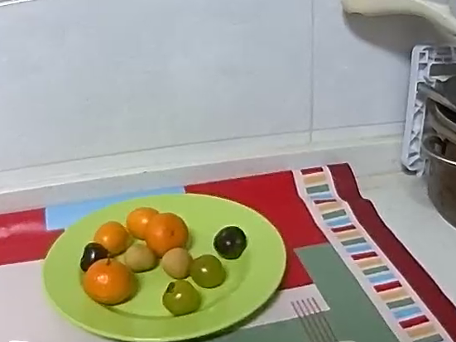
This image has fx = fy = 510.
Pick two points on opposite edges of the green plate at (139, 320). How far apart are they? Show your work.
Real size ≈ 21.5 cm
Edges: (43, 279), (284, 258)
Size in pixels = √((284 - 43)² + (279 - 258)²) = 242 px
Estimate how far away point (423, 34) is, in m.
0.538
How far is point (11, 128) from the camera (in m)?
0.525
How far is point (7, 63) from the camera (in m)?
0.489
